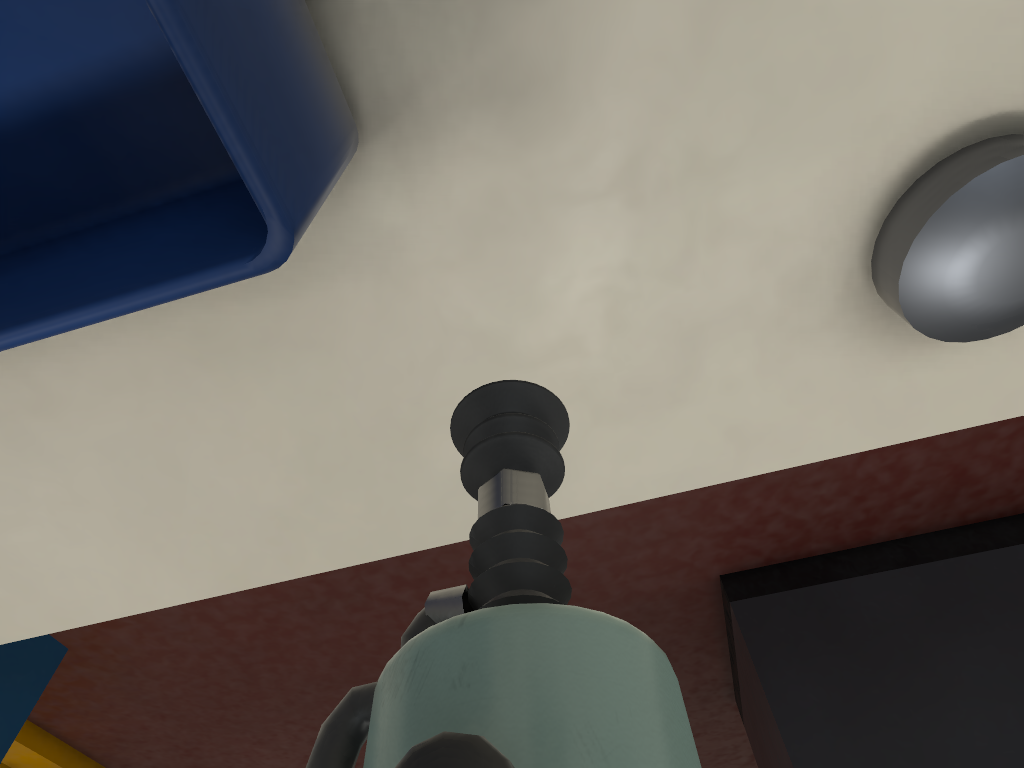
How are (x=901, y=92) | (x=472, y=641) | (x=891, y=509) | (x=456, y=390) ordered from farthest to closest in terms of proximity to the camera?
(x=891, y=509), (x=456, y=390), (x=901, y=92), (x=472, y=641)

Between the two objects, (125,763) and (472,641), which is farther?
(125,763)

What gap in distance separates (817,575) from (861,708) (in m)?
0.32

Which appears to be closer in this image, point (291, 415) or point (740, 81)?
point (740, 81)

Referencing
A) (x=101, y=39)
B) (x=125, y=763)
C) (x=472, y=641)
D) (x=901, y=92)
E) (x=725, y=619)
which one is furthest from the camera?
(x=125, y=763)

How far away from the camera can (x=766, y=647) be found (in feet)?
4.55

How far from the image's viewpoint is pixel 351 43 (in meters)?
0.17

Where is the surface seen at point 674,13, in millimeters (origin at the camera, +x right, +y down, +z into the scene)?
(47, -108, 173)

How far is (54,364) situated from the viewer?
0.23 m

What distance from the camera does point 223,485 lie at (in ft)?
0.90

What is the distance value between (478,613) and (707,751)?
2585 millimetres

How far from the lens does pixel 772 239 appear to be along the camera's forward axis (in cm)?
21.5

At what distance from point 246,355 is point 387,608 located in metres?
1.50

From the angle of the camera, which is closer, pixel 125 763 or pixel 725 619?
pixel 725 619

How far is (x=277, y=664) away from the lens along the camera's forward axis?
5.640 ft

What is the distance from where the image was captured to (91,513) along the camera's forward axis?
281 mm

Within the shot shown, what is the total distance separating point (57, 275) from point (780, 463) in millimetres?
284

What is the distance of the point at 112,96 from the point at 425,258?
102mm

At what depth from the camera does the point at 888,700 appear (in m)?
1.24

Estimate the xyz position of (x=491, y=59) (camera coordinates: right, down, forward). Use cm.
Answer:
(-0.6, -9.7, 17.8)

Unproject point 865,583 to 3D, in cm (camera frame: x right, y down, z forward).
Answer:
(85.5, 48.2, 143.9)

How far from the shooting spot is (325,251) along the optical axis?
211 millimetres

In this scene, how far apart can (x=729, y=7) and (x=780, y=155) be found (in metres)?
0.05
